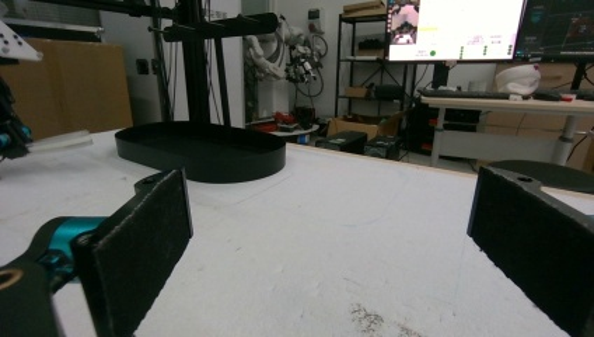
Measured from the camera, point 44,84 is 1.19 meters away.
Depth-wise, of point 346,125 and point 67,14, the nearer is point 67,14.
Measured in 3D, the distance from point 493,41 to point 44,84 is 2.02 meters.
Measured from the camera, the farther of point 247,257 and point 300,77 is point 300,77.
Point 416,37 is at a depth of 1.62 meters.
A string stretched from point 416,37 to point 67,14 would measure 2.14 meters.
